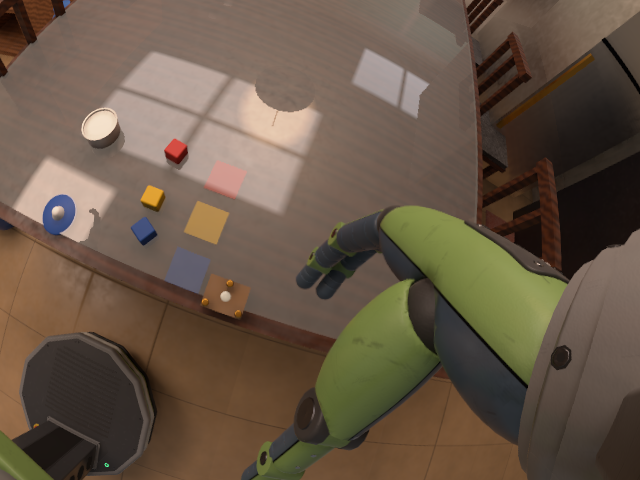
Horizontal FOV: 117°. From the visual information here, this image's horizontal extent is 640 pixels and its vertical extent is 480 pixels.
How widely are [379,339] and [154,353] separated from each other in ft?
4.913

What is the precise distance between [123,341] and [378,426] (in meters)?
1.378

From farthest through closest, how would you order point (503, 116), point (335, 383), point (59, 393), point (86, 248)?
1. point (503, 116)
2. point (59, 393)
3. point (86, 248)
4. point (335, 383)

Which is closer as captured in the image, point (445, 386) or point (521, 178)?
point (521, 178)

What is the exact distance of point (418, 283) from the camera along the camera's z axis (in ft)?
0.275

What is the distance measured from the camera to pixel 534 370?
4.3 centimetres

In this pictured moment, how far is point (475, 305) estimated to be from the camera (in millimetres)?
61

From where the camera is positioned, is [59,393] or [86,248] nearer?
[86,248]

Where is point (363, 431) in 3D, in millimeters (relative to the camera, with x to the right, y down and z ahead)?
(14, 63, 89)

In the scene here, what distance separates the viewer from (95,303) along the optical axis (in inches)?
47.72

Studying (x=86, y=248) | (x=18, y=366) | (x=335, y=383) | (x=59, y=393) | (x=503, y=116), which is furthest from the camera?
(x=503, y=116)

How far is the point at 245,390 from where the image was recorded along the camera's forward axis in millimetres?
1341

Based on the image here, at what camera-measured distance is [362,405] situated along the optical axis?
0.082 metres

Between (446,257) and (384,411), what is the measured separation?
4.9 cm

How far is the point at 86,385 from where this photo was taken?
2.956ft

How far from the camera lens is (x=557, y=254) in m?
0.776

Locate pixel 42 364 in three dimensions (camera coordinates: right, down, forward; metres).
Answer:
(-1.129, 0.507, 0.849)

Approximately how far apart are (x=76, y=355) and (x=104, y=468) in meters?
0.489

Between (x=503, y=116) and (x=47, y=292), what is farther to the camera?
(x=503, y=116)

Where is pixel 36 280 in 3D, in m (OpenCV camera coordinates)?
(-1.431, 0.205, 1.118)

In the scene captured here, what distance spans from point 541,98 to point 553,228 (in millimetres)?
1086

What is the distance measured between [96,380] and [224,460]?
2.350 feet

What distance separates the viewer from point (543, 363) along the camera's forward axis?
0.137ft
